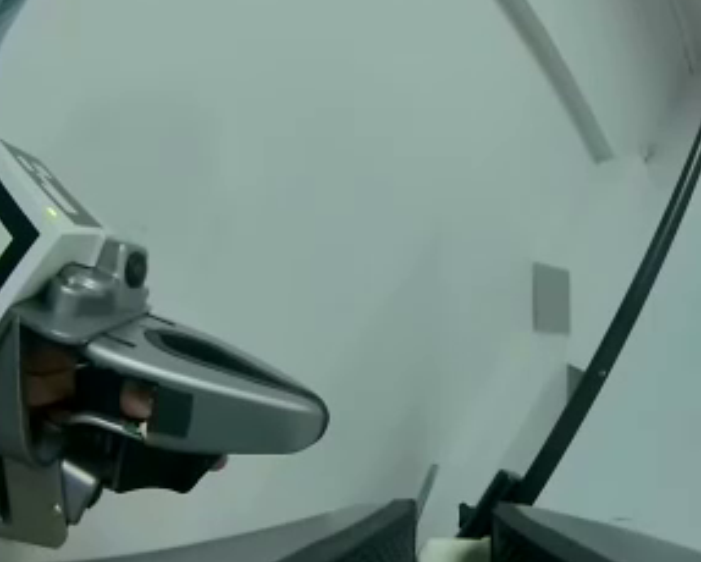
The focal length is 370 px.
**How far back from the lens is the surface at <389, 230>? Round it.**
I'd say 87 cm.

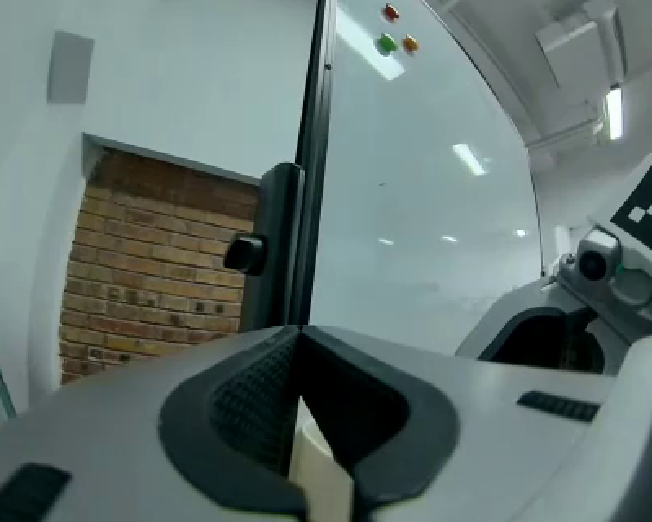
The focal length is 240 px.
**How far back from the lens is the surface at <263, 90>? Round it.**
I'd say 87 cm.

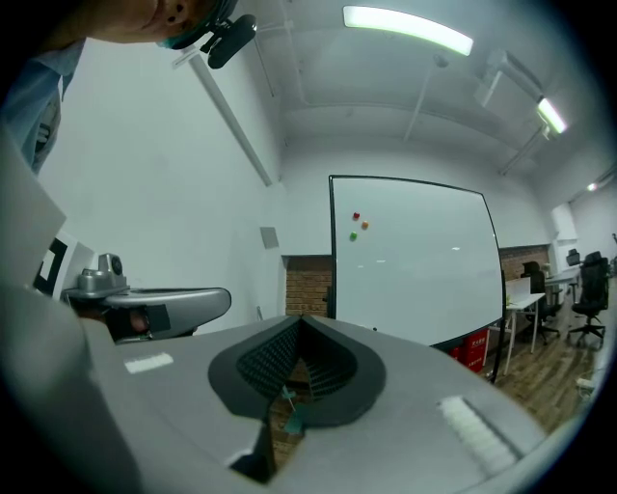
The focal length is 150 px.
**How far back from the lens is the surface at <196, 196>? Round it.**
I'd say 60 cm.

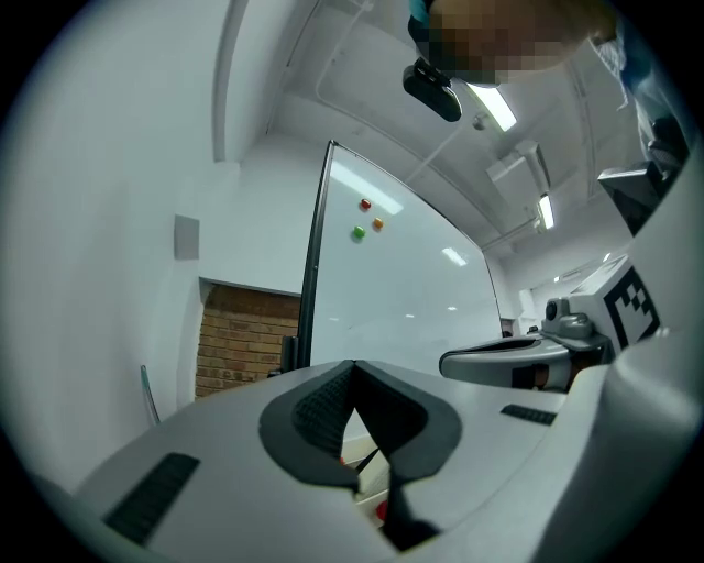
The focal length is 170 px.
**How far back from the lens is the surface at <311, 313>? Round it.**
I'd say 25 cm.

